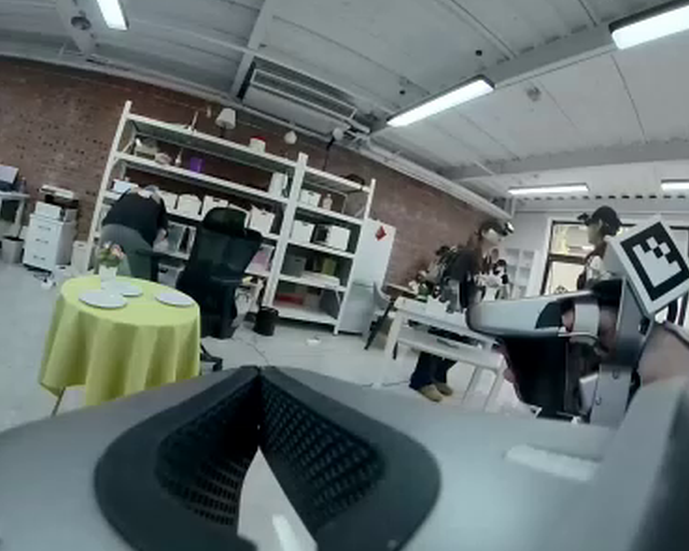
Is the camera more than 2 m away from pixel x=379, y=346?
A: Yes
B: No
Answer: A
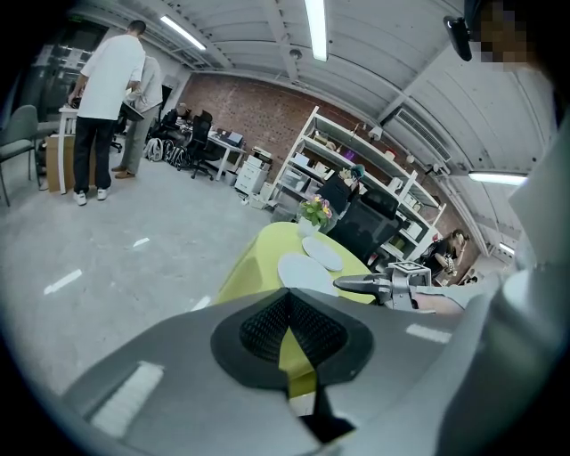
Is the camera more than 2.2 m away from pixel x=184, y=228?
A: Yes
B: No
Answer: B
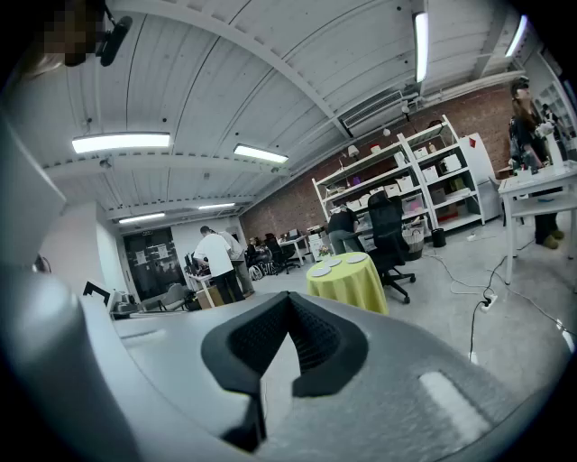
Is the camera more than 11 m away from pixel x=223, y=224?
A: No
B: Yes
Answer: A
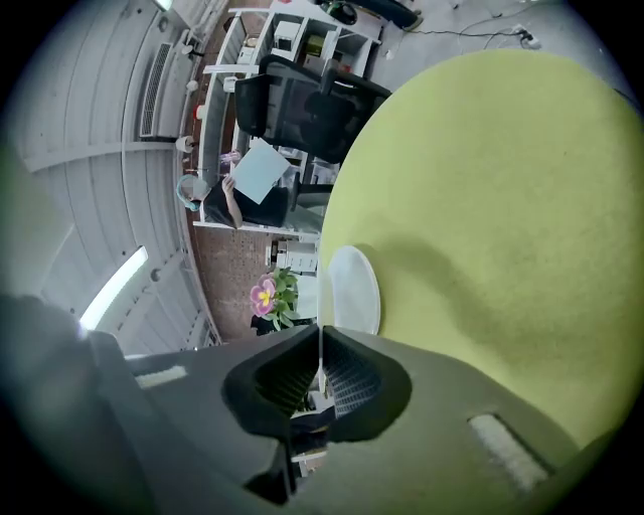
Is the camera more than 0.7 m away from pixel x=313, y=173?
A: Yes
B: No
Answer: A
